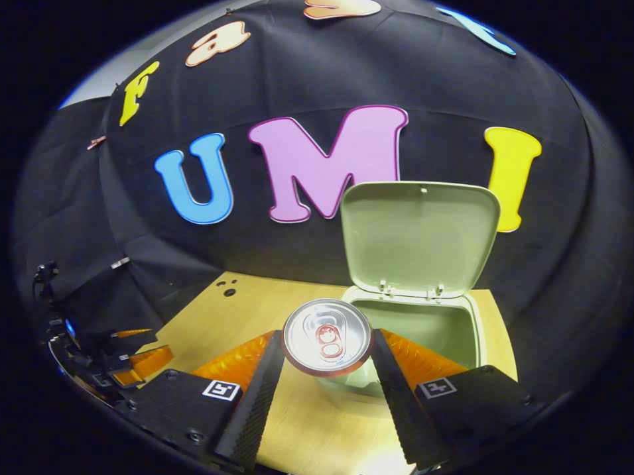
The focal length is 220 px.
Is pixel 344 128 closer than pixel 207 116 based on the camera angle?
Yes

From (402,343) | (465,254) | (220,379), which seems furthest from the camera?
(465,254)

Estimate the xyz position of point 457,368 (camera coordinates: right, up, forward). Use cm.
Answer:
(7.2, -7.6, 7.1)

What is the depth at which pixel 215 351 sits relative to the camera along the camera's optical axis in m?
0.506

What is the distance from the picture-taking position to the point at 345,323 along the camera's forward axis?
0.123m

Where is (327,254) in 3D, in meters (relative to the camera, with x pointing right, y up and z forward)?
(0.031, -0.054, 0.612)

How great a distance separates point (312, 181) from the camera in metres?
0.468

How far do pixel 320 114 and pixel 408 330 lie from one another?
1.729ft

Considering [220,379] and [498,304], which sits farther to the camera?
[498,304]

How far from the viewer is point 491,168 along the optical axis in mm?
317

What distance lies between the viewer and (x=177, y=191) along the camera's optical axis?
56.4 centimetres

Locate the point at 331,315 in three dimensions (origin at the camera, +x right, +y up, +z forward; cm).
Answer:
(0.9, -5.6, 12.7)

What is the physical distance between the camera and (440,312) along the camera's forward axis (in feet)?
0.962

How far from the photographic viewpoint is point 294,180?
47.8 centimetres

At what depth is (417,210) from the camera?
21.7 centimetres

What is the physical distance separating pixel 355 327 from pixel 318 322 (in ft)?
0.076

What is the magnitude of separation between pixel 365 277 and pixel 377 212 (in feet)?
0.406

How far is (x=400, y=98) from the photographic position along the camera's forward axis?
0.308 m

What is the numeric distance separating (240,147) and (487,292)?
917 millimetres

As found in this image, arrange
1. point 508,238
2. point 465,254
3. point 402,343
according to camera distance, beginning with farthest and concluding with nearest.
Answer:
point 508,238 > point 465,254 > point 402,343

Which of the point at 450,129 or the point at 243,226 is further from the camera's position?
the point at 243,226

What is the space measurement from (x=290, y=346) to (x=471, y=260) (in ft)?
0.799

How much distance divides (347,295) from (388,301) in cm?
6.6
